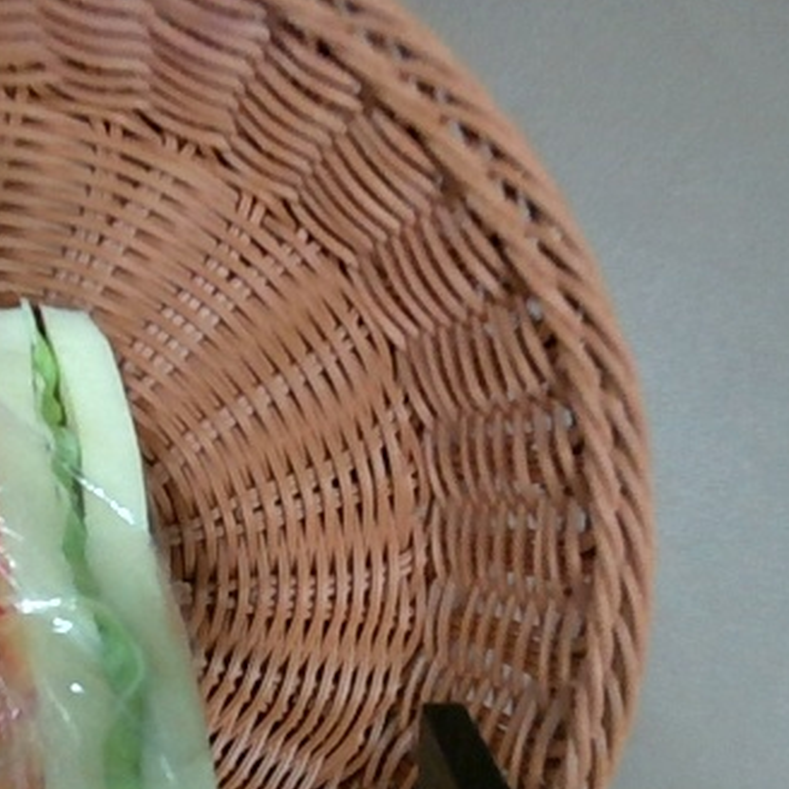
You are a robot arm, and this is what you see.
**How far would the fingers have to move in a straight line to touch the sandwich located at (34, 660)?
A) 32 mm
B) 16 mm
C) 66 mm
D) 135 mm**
A)

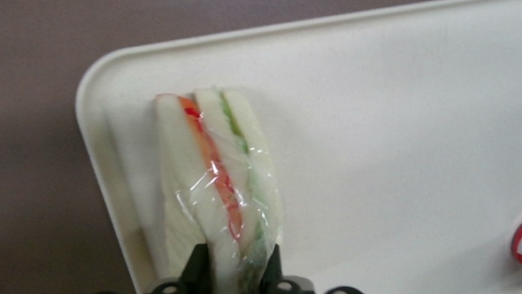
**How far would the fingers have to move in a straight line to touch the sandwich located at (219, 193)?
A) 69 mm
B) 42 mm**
B)

